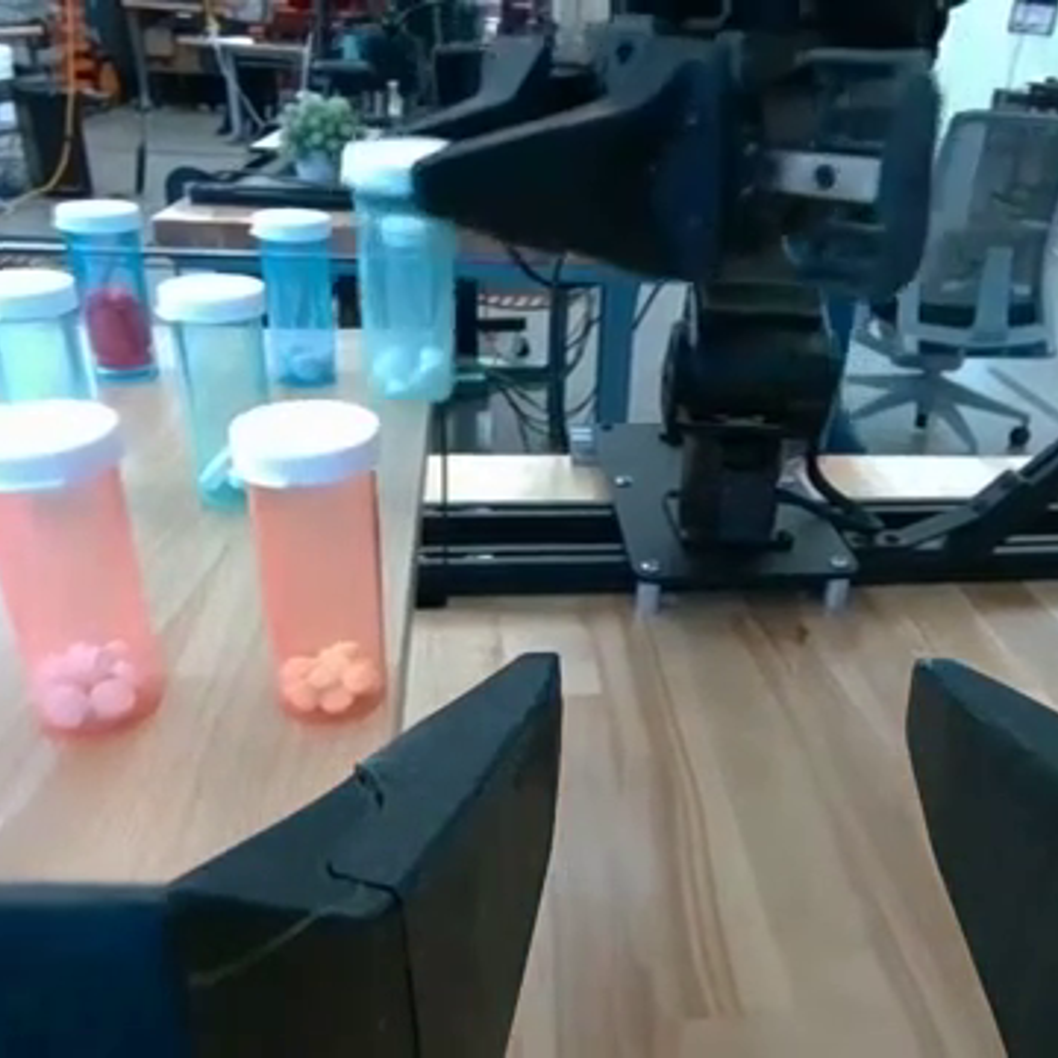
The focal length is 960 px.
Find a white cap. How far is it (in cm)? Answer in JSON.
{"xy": [304, 442], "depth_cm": 16.7}
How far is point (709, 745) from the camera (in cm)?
41.9
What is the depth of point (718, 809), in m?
0.38
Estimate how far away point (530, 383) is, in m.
2.48
